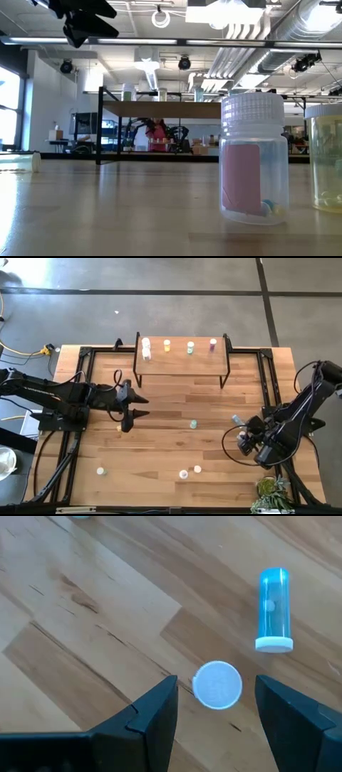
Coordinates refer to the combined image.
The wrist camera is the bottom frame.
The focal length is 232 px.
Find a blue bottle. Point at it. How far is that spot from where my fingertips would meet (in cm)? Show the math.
Where the fingertips would meet: at (220, 683), depth ≈ 10.9 cm
Blue bottle: at (274, 610), depth ≈ 17.0 cm
Forward = object depth − fingertip depth = 17.0 − 10.9 = 6.1 cm
Right of the fingertips ≈ 4.6 cm
Down from the fingertips ≈ -4.4 cm
Distance = √(forward² + right² + down²) = √(6.1² + 4.6² + (-4.4)²) = 8.8 cm
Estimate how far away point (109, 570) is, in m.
0.211
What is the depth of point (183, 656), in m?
0.194
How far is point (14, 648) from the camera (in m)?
0.207
